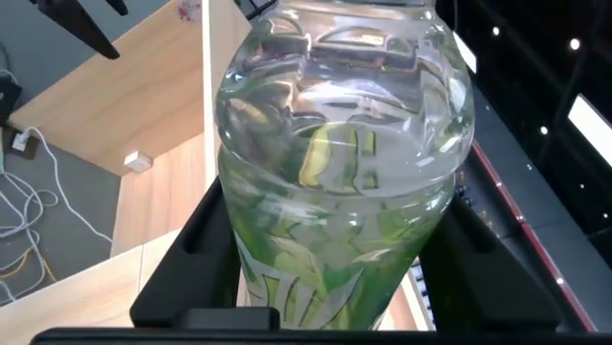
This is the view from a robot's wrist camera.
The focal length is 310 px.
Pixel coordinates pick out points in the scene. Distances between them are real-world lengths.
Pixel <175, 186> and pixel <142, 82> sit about 0.5 meters from each other.
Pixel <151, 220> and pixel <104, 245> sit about 0.2 meters from each other.
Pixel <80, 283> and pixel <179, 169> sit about 0.9 meters from each other.
